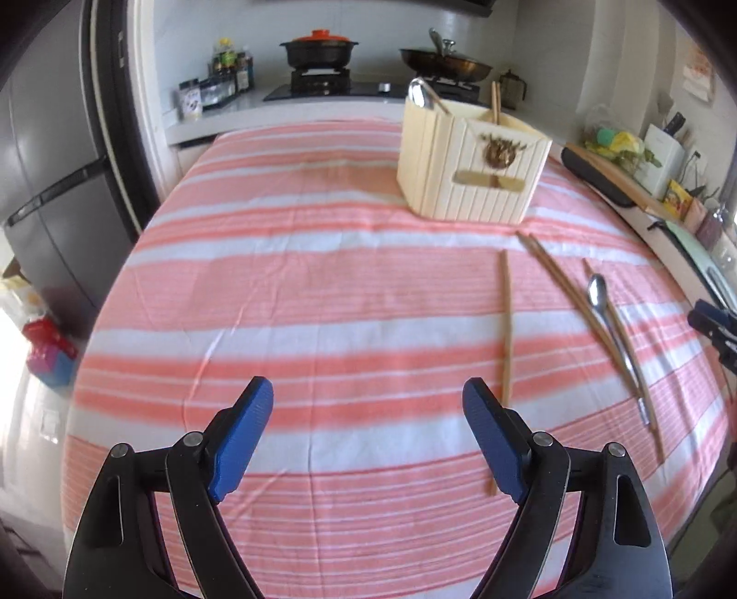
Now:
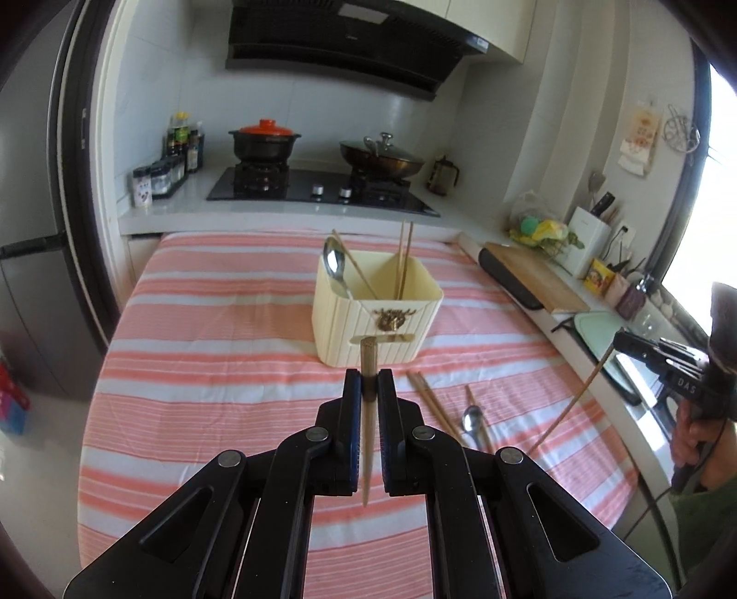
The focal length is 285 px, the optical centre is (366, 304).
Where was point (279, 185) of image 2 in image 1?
[341, 89]
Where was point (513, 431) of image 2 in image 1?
[635, 317]
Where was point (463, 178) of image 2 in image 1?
[531, 92]
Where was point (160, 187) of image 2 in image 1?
[210, 99]
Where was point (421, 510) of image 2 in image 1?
[562, 399]
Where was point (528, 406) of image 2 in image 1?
[642, 296]
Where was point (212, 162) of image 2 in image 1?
[263, 83]
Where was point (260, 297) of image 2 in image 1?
[332, 162]
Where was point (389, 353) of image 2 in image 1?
[497, 204]
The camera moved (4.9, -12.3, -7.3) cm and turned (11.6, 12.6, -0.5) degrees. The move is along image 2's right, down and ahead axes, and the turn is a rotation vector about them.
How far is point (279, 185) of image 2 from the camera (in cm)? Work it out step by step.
Same point in image 1: (341, 89)
Lens distortion: too large to triangulate
Estimated depth ≈ 82.7 cm
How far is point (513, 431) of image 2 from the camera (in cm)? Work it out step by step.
Same point in image 1: (635, 317)
Lens distortion: too large to triangulate
Estimated depth ≈ 36.8 cm
